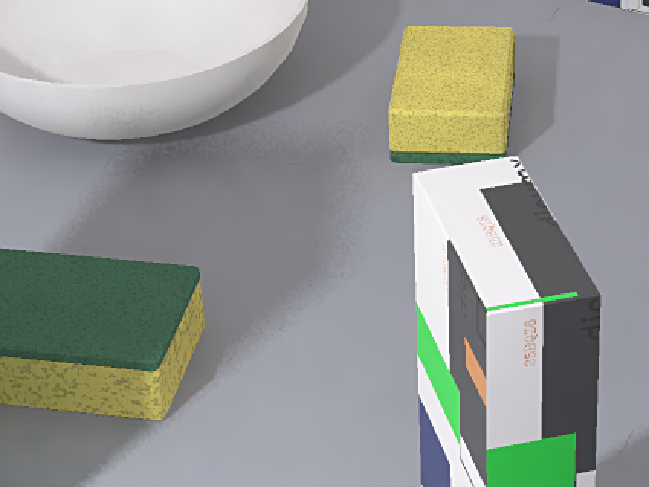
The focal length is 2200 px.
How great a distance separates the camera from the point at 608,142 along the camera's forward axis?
112.1cm

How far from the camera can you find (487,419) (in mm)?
718

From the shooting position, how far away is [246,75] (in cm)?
109.9

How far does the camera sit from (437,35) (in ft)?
3.80

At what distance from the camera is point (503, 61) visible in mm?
1132

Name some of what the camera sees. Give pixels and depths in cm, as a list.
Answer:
- sponge (452,95): 110.6 cm
- bowl (122,20): 123.1 cm

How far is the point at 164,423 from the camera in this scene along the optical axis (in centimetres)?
95.0

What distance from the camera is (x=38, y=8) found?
4.007 feet

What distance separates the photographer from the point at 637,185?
1087mm
